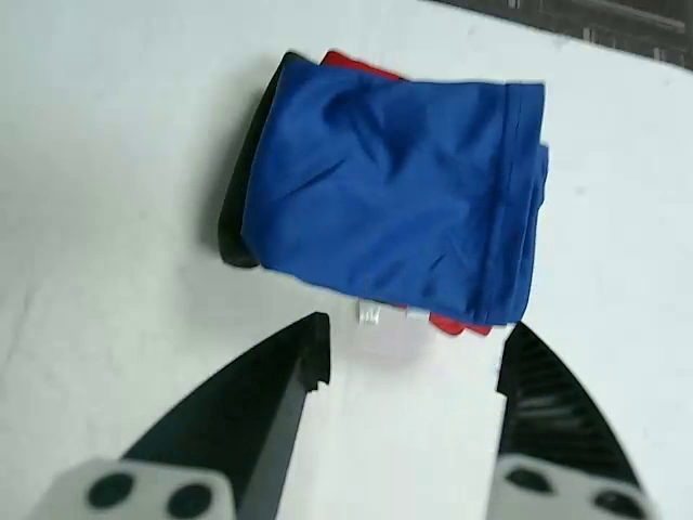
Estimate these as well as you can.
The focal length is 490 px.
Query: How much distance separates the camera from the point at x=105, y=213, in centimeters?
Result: The point at x=105, y=213 sits about 32.2 centimeters away.
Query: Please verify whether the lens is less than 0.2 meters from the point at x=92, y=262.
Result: no
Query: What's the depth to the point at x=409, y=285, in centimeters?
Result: Close to 27.3 centimeters.
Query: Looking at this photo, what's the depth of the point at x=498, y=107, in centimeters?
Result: Estimated at 28.1 centimeters.
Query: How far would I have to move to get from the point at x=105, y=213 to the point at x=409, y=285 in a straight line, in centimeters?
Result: About 20.3 centimeters, straight-line.
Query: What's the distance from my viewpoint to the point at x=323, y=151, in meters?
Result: The point at x=323, y=151 sits about 0.274 meters away.
